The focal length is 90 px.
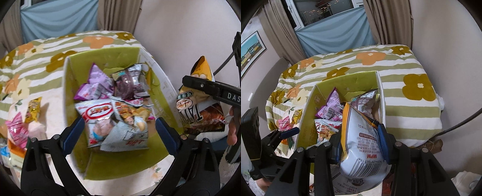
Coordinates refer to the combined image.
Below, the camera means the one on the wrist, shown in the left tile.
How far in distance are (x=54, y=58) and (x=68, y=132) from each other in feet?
2.546

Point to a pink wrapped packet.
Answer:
[16,132]

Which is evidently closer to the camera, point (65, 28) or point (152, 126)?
point (152, 126)

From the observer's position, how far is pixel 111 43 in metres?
0.780

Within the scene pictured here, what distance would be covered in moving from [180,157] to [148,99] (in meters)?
0.259

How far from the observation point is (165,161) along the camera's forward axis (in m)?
0.214

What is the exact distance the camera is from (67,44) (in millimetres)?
680

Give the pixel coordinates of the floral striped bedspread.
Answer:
[45,50]

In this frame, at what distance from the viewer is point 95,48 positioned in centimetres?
72.2

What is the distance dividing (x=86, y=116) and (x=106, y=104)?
55 mm

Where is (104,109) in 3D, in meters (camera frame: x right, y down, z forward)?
(-0.036, 0.036, 0.201)

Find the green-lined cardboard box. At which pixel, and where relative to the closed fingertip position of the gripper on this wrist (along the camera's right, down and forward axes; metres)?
[104, 59], offset (-0.053, -0.142, 0.149)

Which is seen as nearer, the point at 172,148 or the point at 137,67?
the point at 172,148

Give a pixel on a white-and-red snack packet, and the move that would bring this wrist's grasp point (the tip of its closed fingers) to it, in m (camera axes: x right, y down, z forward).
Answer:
(97, 119), offset (-0.048, 0.021, 0.056)

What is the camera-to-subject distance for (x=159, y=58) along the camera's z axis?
2.819ft

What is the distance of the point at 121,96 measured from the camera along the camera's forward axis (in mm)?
267

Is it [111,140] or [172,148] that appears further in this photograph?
[111,140]

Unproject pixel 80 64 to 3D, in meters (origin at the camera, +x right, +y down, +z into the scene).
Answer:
(-0.120, -0.086, 0.249)

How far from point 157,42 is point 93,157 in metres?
1.041

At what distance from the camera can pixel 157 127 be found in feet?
0.326

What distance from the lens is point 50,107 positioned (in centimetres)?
24.9

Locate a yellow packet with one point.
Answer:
[33, 111]
